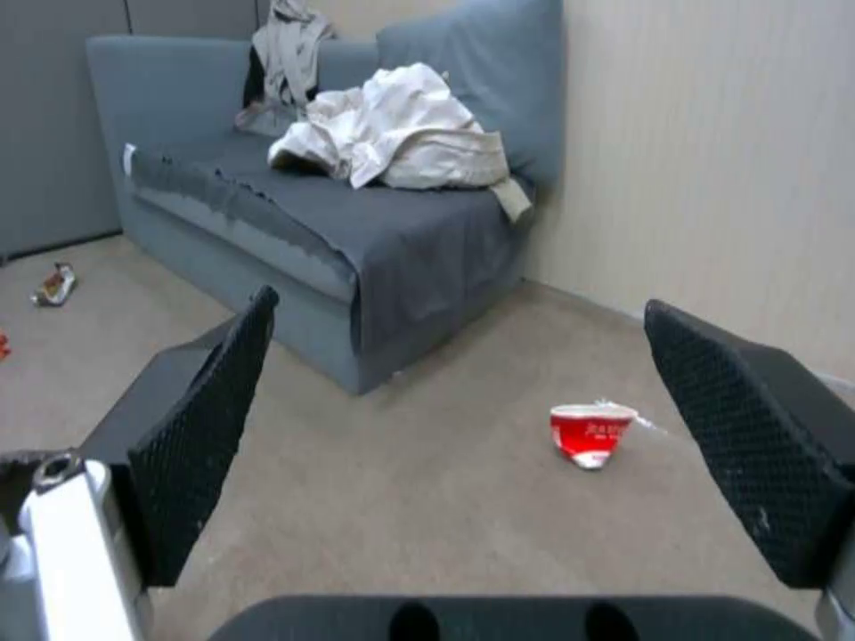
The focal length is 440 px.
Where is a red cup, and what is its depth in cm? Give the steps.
Pixel: (586, 430)
Edge pixels: (553, 438), (621, 435)
Span in the image = √((621 - 553)² + (438 - 435)²) = 68 px
Real span ≈ 12.1 cm
Distance from the camera = focal length · real span / span in the image = 440 · 12.1 / 68 = 78.3 cm
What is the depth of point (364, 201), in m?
1.00
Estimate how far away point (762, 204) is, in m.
1.04
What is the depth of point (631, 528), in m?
0.70
